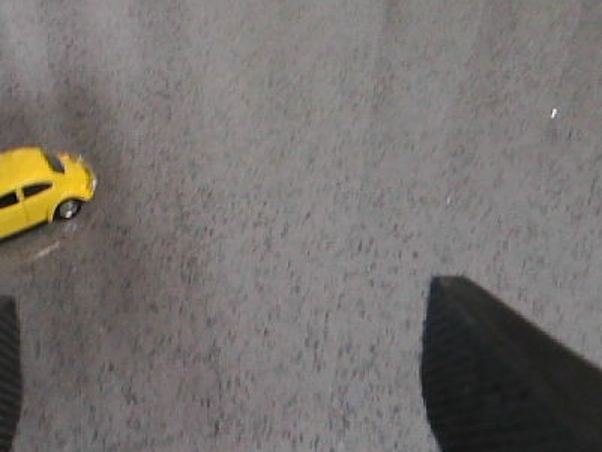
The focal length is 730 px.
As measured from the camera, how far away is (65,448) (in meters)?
0.36

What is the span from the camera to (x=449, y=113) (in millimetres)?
538

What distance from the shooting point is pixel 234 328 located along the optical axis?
407 millimetres

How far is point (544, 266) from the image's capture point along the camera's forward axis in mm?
442

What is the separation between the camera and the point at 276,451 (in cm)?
36.2

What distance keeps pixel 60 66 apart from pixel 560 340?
1.356 ft

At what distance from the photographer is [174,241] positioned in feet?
1.48

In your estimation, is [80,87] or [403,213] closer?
[403,213]

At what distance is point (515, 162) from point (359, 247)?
133 mm

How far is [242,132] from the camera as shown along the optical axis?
0.52 m

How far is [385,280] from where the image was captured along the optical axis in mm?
433

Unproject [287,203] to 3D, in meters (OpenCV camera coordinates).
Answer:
(-0.009, -0.014, 0.472)

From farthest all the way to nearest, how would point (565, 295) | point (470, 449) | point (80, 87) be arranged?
point (80, 87)
point (565, 295)
point (470, 449)

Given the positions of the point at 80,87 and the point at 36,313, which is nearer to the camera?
the point at 36,313

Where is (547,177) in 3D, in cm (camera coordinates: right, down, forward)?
(15.9, -3.2, 49.4)

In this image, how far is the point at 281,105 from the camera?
21.35 inches

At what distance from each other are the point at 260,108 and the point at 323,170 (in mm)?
80

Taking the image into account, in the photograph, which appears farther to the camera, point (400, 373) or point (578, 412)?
point (400, 373)

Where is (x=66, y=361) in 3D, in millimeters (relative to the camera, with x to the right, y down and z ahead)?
(-124, 71, 392)

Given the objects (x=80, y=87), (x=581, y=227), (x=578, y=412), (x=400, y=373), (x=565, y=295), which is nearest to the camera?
(x=578, y=412)

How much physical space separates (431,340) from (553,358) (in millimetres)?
25

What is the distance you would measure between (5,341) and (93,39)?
542 mm

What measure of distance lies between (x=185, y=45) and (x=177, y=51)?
0.01 metres
